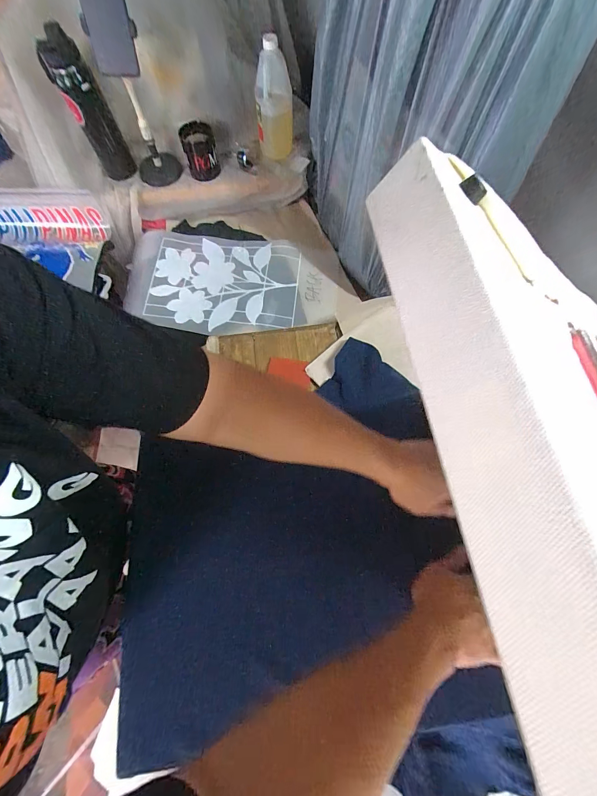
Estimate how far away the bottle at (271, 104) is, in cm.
80.2
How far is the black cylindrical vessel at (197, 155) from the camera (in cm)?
85.6
